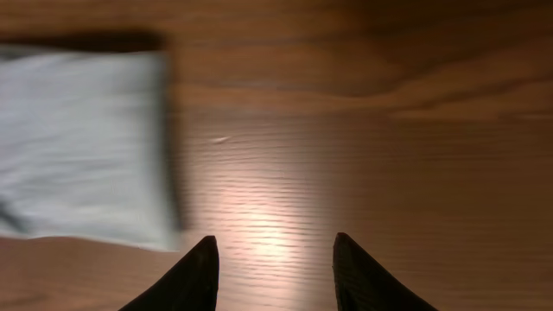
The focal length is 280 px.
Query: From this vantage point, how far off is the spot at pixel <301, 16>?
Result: approximately 0.172 m
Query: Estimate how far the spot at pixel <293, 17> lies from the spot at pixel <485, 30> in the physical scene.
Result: approximately 0.113 m
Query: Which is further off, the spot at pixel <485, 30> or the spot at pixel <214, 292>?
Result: the spot at pixel <485, 30>
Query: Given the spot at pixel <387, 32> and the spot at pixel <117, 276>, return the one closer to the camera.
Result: the spot at pixel <387, 32>
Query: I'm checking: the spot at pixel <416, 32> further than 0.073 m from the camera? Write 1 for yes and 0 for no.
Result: 1
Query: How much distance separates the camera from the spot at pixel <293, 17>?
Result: approximately 0.173 m
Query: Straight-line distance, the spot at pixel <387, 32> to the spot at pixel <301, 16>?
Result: approximately 0.053 m
